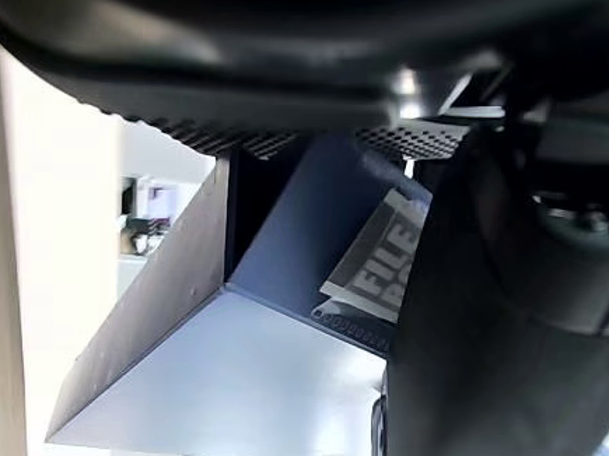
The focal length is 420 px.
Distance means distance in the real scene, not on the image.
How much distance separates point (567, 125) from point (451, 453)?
0.048 m

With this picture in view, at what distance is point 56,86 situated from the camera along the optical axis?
0.063 m

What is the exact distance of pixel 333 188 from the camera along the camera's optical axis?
0.085 metres

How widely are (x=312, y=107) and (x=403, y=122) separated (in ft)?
0.076

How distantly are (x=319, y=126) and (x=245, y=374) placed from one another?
7.0cm

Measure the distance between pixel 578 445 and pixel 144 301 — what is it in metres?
0.107

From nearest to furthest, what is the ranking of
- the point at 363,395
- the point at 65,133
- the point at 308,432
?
the point at 363,395 → the point at 308,432 → the point at 65,133

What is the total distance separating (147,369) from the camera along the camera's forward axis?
0.107m

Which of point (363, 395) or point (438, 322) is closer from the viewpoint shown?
point (438, 322)

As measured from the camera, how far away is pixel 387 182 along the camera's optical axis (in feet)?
0.280

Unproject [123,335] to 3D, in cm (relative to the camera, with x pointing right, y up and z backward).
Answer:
(-5.2, -3.1, -12.4)

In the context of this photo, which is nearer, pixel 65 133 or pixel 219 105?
pixel 219 105

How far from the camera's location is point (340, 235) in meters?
0.085

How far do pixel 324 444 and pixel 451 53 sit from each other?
0.435ft

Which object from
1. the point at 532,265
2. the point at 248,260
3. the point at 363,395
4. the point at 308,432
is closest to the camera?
the point at 532,265

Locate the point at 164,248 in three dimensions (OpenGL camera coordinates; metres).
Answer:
(-0.040, -0.006, -0.125)

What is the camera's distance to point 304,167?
8.3 centimetres

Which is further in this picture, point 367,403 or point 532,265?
point 367,403

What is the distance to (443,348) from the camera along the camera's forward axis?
2.28 inches

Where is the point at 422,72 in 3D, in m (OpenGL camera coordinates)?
(0.015, 0.019, -0.054)

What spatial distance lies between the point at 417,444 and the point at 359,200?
0.156 ft

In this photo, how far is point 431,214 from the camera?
0.207 feet

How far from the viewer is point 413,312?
2.55 inches
